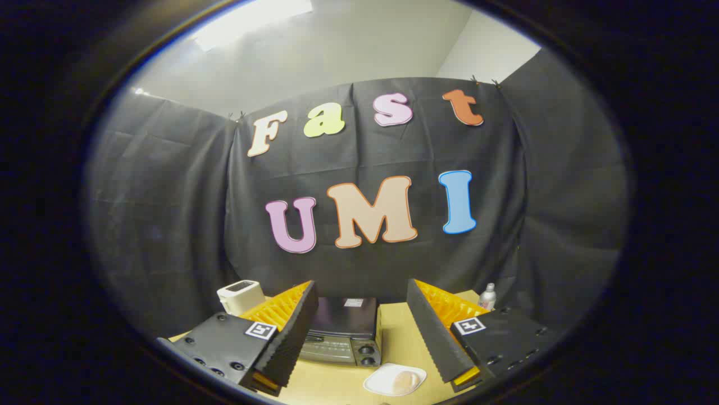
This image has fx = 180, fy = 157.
How much distance separates the camera from the toaster oven, in cm? Digits only. It may not be in the frame, in which case answer "missing". 32
How much is the distance from the point at (446,106) to the point at (494,156), in cm? Digits only. 37
At which pixel can you see a pale wooden table, and how far away, in cm? It may not be in the frame, in which case answer "missing". (396,337), 48 centimetres
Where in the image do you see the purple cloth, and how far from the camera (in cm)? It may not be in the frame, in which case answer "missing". missing
